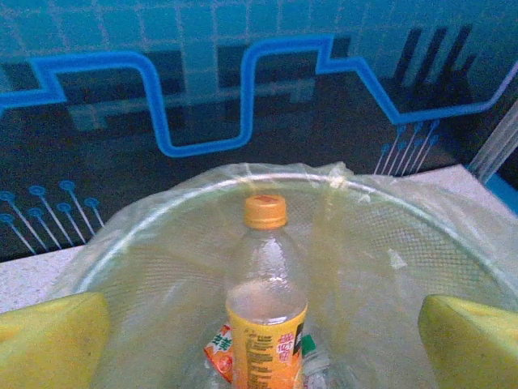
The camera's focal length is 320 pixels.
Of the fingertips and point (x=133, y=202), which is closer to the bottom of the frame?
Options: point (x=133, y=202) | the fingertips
the fingertips
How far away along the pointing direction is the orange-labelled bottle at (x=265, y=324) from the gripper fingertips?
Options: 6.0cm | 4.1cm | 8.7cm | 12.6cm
8.7cm
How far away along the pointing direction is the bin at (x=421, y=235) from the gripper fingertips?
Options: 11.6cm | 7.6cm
11.6cm
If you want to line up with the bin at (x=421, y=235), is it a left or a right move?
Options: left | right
right
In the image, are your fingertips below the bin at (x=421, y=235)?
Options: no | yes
yes
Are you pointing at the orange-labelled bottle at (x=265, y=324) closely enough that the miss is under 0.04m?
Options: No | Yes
No
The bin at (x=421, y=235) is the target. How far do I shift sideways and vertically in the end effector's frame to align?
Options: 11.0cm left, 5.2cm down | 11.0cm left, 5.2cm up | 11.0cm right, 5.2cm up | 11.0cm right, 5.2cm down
11.0cm right, 5.2cm down
